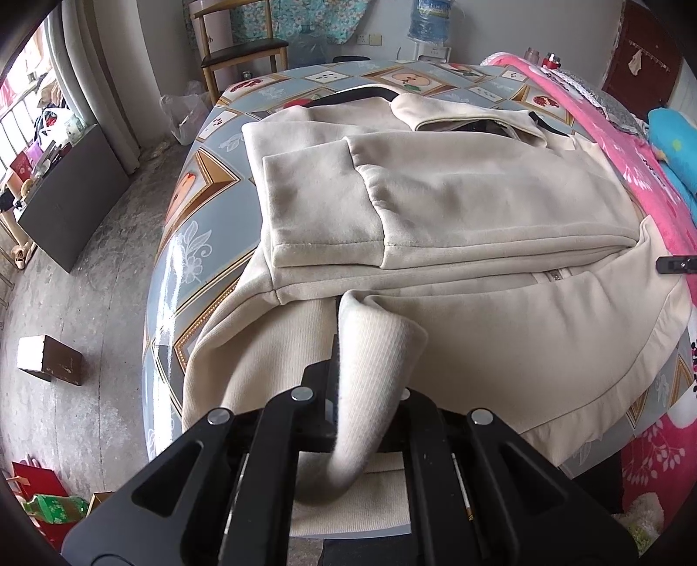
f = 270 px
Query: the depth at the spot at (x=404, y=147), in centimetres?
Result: 21 cm
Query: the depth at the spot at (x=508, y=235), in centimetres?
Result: 16 cm
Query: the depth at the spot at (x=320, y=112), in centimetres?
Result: 25 cm
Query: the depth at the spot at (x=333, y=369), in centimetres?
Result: 9 cm
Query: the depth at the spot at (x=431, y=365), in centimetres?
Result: 13 cm
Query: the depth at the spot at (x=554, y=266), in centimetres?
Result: 16 cm
